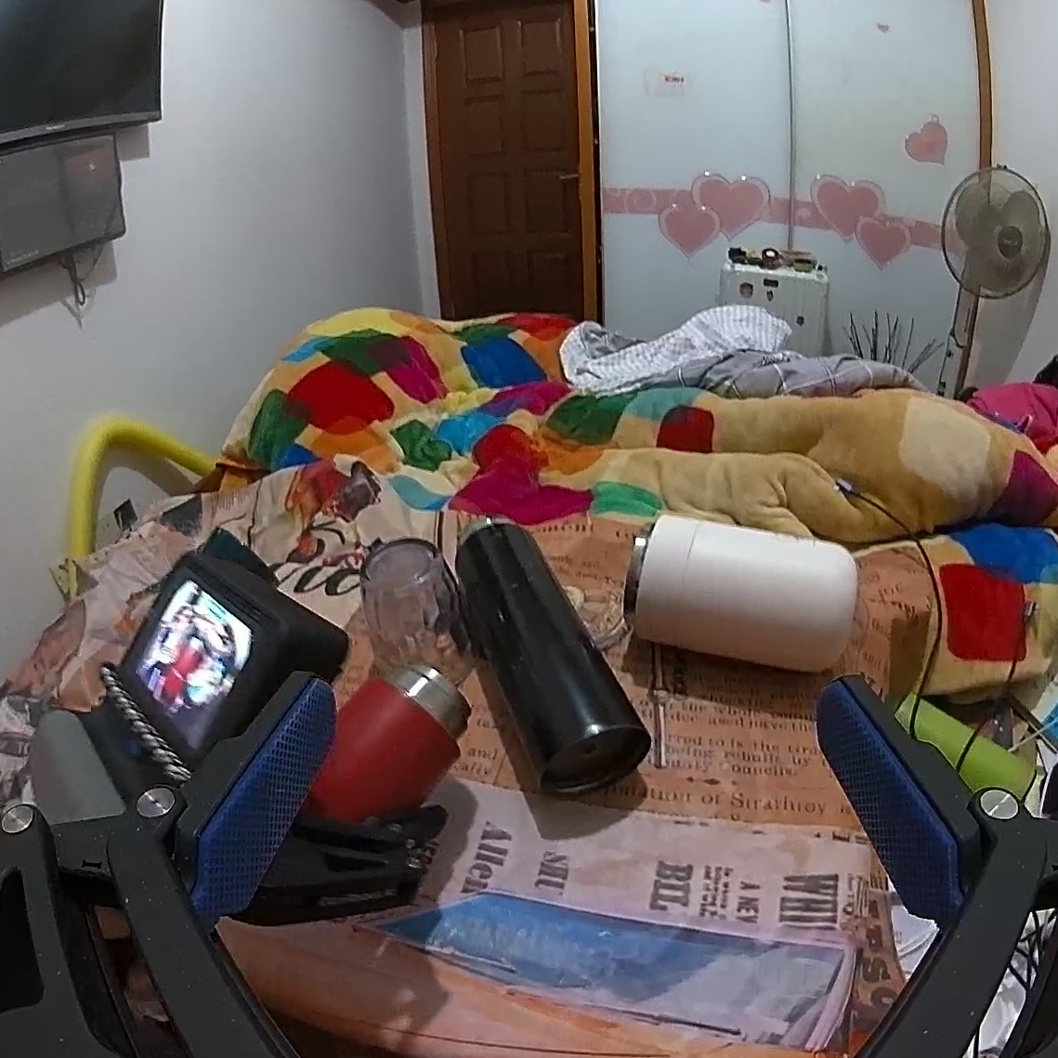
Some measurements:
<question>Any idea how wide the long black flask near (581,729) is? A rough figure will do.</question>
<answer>About 6 centimeters, judging by the image.</answer>
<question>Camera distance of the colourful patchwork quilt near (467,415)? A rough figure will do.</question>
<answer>I'd estimate 93 centimeters.</answer>
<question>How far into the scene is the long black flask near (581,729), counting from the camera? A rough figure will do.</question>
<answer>The depth is 26 centimeters.</answer>
